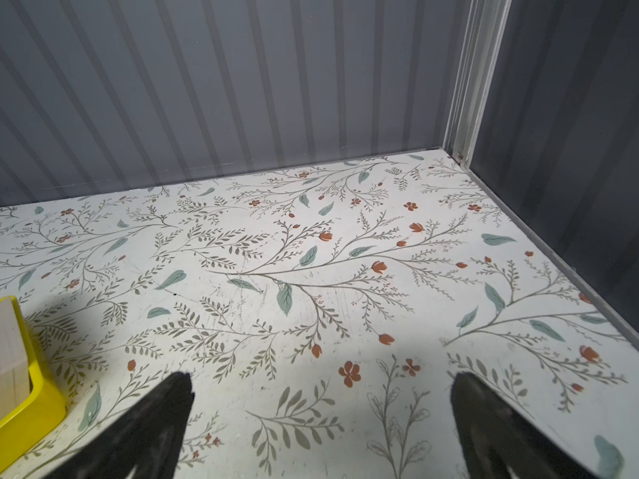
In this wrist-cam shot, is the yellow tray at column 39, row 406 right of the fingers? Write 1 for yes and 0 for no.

0

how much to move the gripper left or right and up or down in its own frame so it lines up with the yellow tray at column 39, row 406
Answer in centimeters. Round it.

19 cm to the left / 9 cm down.

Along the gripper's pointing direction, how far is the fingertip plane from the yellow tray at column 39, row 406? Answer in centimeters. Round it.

5 cm.

